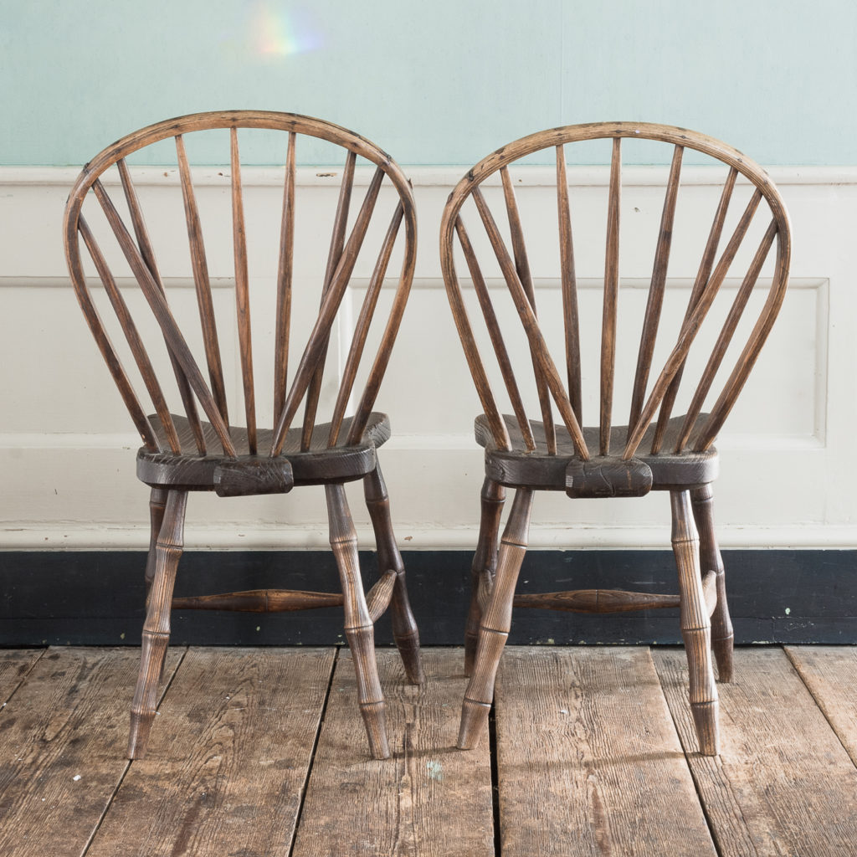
Compute the real length of the windsor chair @ column 280, row 331. Roughly is fine. Spell it out. Ninety-three centimetres.
How much is the width of the chair back hoop @ column 279, row 319? Roughly is fine. Spell it out. Forty-eight centimetres.
Before I go further, how long is the chair leg foot @ column 358, row 620? Roughly is fine. Spell it out. Thirty-nine centimetres.
How long is it, the chair spindle @ column 243, row 289? Roughly is fine. Spell it out. Forty-four centimetres.
Before I do anything, I need to know how wide the windsor chair @ column 280, row 331 is. Roughly is fine. Spell it out. Forty centimetres.
Quick check: the chair spindle @ column 243, row 289 wider than 3 centimetres? True or false? False.
Does the chair leg foot @ column 358, row 620 measure less than 6 centimetres from side to side? True or false? True.
